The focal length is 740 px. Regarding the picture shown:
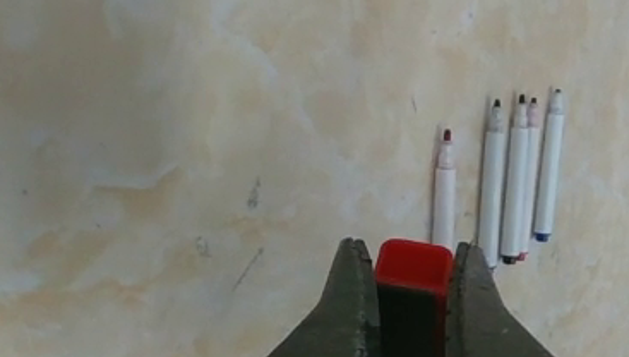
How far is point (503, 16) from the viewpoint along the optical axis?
35.2 cm

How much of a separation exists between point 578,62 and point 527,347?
1.196 feet

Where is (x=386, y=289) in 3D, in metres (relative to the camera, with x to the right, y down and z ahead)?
(0.012, 0.018, 0.123)

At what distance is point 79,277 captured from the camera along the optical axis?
212 millimetres

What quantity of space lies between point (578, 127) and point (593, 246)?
0.090 metres

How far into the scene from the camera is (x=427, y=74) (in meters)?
0.313

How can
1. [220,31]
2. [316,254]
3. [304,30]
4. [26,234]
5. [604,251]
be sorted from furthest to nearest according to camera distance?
[604,251] > [316,254] > [304,30] > [220,31] > [26,234]

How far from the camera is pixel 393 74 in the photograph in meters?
0.298

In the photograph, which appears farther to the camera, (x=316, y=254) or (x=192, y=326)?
(x=316, y=254)

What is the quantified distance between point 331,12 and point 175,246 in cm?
10.0

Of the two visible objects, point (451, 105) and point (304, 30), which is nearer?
point (304, 30)

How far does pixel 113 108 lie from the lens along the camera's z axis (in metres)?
0.212

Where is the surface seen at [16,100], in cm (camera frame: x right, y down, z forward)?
(-7.2, -1.9, 19.3)

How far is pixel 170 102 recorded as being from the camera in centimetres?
22.5

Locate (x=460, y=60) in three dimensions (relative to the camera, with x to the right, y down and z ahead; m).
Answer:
(0.067, -0.053, 0.331)

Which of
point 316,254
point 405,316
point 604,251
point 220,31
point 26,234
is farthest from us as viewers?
point 604,251

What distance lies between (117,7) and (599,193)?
1.169ft

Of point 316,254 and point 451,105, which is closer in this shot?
point 316,254

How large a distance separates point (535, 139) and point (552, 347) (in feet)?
0.466

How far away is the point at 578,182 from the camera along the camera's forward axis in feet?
1.443

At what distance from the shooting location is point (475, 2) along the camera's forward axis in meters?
0.332

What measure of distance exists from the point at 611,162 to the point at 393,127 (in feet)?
0.781

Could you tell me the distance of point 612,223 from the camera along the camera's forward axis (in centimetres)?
49.0
